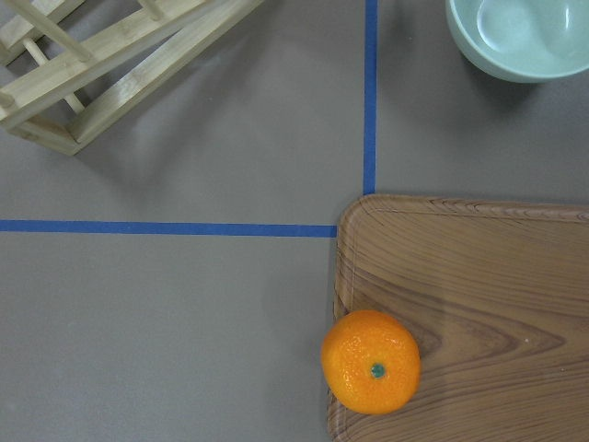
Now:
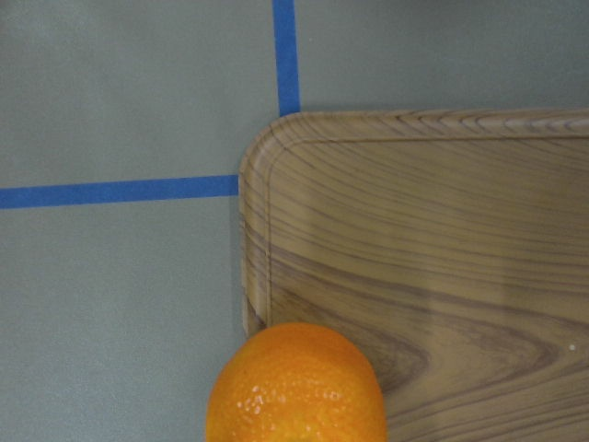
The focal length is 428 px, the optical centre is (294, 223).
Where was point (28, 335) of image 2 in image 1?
[203, 310]
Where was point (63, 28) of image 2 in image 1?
[247, 137]
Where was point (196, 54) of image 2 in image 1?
[319, 157]
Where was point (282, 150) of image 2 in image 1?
[366, 214]
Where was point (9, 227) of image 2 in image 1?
[201, 245]
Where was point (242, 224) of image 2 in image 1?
[338, 253]
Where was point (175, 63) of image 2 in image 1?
[307, 161]
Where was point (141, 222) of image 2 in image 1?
[278, 248]
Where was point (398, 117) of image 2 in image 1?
[431, 201]
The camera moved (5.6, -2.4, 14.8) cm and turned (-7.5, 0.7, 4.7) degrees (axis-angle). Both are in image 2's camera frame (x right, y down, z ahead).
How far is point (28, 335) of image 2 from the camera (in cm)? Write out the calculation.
Match in image 1: (203, 310)
Lens distortion: small
Corrected for the turn = (203, 310) rotated by (7.5, -0.7, -4.7) degrees = (204, 260)
Disparity in x = 204 - 28 = 176 px
Pixels from centre = 204 - 294 = -90 px
Depth = (focal length × move right - pixels from centre × move ahead) / disparity = (428 × 5.6 - (-90) × 14.8) / 176 = (2396.8 - (-1332)) / 176 = 3728.8 / 176 = 21.2 cm
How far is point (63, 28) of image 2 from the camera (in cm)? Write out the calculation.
Match in image 1: (247, 137)
Lens distortion: small
Corrected for the turn = (247, 137) rotated by (7.5, -0.7, -4.7) degrees = (230, 81)
Disparity in x = 230 - 63 = 167 px
Pixels from centre = 230 - 294 = -64 px
Depth = (focal length × move right - pixels from centre × move ahead) / disparity = (428 × 5.6 - (-64) × 14.8) / 167 = (2396.8 - (-947.2)) / 167 = 3344 / 167 = 20.0 cm
